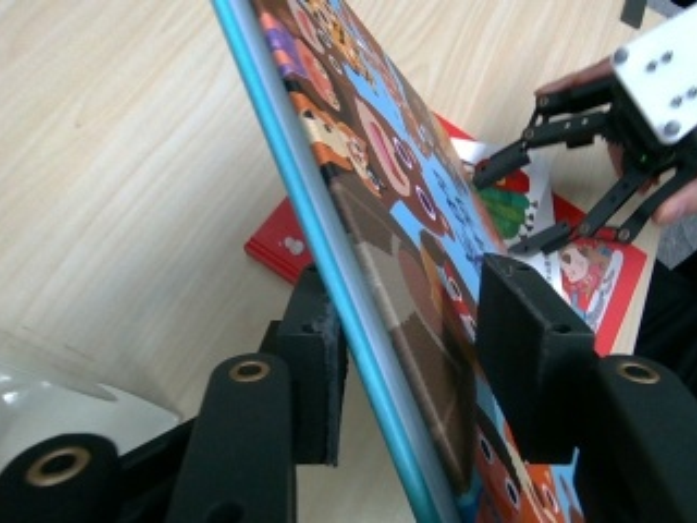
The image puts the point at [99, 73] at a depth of thirty-four centimetres.
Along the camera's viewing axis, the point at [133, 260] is thirty centimetres out.
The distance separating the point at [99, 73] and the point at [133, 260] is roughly fifteen centimetres.
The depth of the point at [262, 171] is thirty-four centimetres.
